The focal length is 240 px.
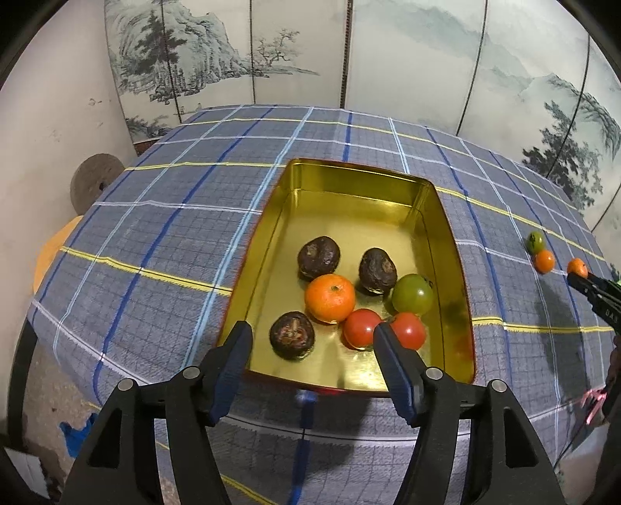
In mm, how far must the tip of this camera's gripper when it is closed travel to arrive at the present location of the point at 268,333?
58

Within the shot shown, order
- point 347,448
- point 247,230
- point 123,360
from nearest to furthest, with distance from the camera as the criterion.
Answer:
point 347,448 < point 123,360 < point 247,230

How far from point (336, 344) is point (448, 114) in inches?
38.89

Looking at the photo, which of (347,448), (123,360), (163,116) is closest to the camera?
(347,448)

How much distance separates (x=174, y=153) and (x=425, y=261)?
478 millimetres

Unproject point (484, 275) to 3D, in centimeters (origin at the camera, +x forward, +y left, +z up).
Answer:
(21.9, -19.7, -1.4)

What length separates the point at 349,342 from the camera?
0.174 metres

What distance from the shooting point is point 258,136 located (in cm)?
41.2

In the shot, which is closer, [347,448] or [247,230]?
[347,448]

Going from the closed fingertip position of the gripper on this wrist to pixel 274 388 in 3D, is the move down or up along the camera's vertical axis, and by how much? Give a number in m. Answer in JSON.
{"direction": "down", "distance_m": 0.060}

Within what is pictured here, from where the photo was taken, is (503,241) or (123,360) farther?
(503,241)

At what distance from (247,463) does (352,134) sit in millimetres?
523

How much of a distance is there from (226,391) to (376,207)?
267 mm

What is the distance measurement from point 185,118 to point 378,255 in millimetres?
1438

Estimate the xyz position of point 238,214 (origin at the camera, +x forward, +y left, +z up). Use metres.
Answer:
(0.273, 0.088, 0.059)

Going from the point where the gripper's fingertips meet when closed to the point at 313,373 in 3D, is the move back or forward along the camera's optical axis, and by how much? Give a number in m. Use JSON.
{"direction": "forward", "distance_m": 0.039}

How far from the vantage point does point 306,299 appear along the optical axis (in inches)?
7.27

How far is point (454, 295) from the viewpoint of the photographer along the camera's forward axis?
178mm

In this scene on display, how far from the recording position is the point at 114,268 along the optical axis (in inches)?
8.62

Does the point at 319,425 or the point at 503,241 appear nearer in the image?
the point at 319,425

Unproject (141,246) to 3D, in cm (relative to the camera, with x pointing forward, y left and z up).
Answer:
(24.0, 21.1, 2.0)

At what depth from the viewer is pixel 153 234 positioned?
0.252m

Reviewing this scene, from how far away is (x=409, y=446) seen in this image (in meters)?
0.131

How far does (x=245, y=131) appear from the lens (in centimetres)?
42.9

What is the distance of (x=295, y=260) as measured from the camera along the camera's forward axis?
0.232m

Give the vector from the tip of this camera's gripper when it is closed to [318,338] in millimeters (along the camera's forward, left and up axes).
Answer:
(57, -6, -27)

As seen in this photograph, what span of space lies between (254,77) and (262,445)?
127.7 centimetres
